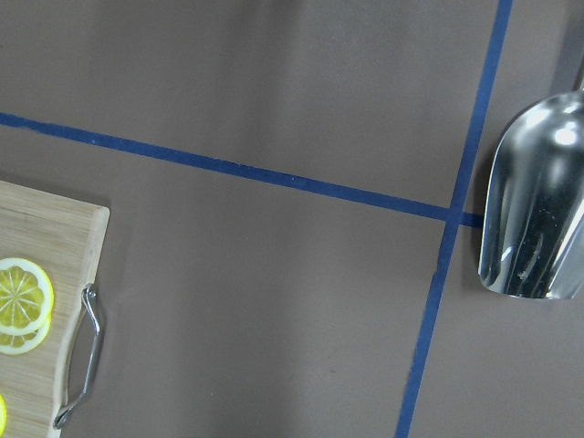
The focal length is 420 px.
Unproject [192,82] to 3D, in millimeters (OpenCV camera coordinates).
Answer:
(-79, -106, 332)

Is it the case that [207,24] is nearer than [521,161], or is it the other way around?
[521,161]

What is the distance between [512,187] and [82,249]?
12.65 inches

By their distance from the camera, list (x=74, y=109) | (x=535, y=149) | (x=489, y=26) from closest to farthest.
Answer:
1. (x=535, y=149)
2. (x=489, y=26)
3. (x=74, y=109)

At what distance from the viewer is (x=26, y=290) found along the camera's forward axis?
12.62 inches

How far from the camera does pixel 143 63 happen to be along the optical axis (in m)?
0.334

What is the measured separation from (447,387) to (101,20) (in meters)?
0.396

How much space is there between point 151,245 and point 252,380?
0.441 ft

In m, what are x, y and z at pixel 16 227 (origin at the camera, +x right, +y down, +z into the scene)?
(-0.214, 0.008, 0.326)

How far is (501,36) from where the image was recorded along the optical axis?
316 mm

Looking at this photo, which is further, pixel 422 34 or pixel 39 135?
pixel 39 135

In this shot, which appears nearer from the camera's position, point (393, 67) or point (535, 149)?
point (535, 149)

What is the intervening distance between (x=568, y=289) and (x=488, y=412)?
11.1 cm

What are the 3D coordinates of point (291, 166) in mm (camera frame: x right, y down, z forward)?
(-1, -40, 328)

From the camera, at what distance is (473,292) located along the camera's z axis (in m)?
0.322

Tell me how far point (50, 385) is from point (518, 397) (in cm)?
36.3

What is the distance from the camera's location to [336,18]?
0.323 meters

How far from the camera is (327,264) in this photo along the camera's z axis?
329mm

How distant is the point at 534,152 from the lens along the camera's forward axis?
0.956 ft

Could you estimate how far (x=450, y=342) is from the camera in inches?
12.78

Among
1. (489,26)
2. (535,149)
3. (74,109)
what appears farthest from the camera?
(74,109)

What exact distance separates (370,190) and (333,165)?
34 mm

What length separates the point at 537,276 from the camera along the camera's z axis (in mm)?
304
